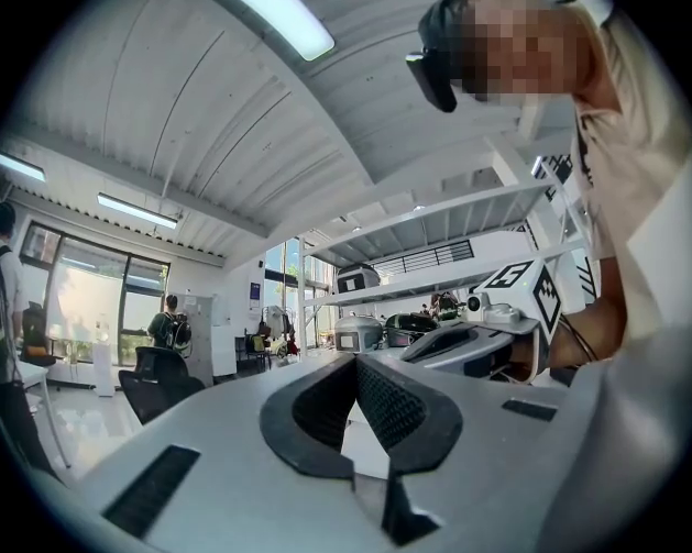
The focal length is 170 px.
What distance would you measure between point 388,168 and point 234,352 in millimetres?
4321

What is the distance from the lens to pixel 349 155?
53.35 inches

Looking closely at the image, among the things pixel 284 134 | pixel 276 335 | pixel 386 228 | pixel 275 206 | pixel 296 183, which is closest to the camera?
pixel 386 228

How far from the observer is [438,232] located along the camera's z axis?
48.49 inches

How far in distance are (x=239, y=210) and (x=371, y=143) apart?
2057 millimetres

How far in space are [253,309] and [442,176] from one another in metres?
4.838

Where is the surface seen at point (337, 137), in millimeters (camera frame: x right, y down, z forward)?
(-82, -1182, 1170)

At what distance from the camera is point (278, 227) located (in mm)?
2563

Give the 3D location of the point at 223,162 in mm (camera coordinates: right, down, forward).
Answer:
(-1342, -1246, 1365)

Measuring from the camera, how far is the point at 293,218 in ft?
7.865

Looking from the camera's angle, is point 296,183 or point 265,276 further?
point 265,276

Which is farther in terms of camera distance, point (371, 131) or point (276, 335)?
point (276, 335)

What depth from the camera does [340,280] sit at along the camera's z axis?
134.7 centimetres

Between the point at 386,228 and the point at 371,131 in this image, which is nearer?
the point at 386,228

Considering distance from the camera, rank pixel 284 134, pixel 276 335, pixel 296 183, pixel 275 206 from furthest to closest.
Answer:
pixel 276 335, pixel 275 206, pixel 296 183, pixel 284 134

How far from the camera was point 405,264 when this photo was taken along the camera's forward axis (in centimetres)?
728.2

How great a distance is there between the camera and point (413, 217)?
958 millimetres

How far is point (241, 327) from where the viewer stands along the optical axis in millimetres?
3691

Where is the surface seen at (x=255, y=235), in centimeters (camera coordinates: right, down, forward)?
(-149.2, -67.1, 252.1)

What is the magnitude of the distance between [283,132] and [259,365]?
456.4cm

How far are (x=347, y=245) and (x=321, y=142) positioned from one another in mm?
1105

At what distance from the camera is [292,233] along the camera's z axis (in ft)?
8.049

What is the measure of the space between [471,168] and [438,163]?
389 millimetres
